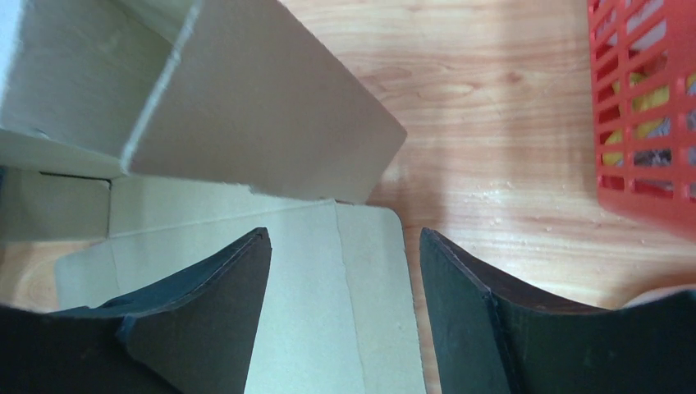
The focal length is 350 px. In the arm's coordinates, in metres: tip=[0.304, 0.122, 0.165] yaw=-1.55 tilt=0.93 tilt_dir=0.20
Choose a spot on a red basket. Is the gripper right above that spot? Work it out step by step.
Red basket: at (641, 29)
Spot straight below the gripper: (380, 222)
Gap right in the image: about 0.146 m
Gap up in the image: about 0.102 m
Image right, in the arm's axes = (cos(yaw), sin(yaw)) = (cos(-1.55), sin(-1.55)) = (0.021, -1.000)
Image up, in the arm's axes = (-sin(yaw), cos(yaw)) = (1.000, 0.021)
Move = gap right * image right + gap up * image up = 0.146 * (0.021, -1.000) + 0.102 * (1.000, 0.021) = (0.105, -0.144) m
Target = tip + move = (0.304, 0.122) + (0.105, -0.144) = (0.409, -0.022) m
Length of the move = sqrt(0.105^2 + (-0.144)^2) = 0.178 m
Lined up (within 0.02 m)? 0.178 >= 0.02, so no
